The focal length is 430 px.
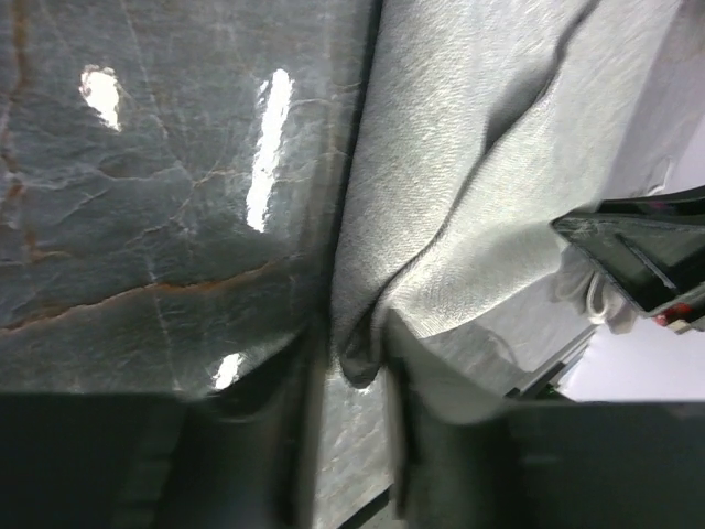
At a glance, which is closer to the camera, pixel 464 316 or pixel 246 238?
pixel 246 238

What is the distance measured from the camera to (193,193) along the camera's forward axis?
0.096m

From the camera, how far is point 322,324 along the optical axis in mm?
138

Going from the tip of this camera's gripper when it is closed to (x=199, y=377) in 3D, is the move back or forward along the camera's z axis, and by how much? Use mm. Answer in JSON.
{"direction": "back", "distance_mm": 27}

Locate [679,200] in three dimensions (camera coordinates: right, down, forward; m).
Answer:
(0.196, -0.041, 0.262)

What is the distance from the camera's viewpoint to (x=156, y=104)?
83 mm

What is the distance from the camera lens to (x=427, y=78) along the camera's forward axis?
11.9 cm

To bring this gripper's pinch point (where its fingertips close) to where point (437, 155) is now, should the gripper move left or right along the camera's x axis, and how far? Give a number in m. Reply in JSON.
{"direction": "right", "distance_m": 0.026}

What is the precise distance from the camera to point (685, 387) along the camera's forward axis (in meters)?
0.701

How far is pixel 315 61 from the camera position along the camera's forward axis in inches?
4.11

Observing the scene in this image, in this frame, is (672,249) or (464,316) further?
(672,249)

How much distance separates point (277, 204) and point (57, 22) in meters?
0.059

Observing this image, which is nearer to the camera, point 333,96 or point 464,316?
point 333,96

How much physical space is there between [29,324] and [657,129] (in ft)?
1.718

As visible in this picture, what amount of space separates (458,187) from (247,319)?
0.087m

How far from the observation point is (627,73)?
0.235 meters

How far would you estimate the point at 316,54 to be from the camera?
104 mm

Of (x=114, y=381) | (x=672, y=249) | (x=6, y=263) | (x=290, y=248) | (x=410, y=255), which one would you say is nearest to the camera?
(x=6, y=263)

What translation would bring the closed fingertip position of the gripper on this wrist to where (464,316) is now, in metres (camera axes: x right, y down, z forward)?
(0.049, 0.004, 0.046)

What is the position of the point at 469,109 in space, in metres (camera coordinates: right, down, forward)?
(0.036, -0.051, 0.140)

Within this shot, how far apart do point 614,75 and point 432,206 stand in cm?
16.0

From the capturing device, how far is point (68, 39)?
0.069m

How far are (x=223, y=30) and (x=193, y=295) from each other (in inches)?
2.40

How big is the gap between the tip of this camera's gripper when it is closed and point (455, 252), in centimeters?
5.6

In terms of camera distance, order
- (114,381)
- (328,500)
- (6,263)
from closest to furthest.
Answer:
(6,263) → (114,381) → (328,500)

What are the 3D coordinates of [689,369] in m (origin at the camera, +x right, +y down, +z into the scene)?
(0.537, 0.169, 0.694)
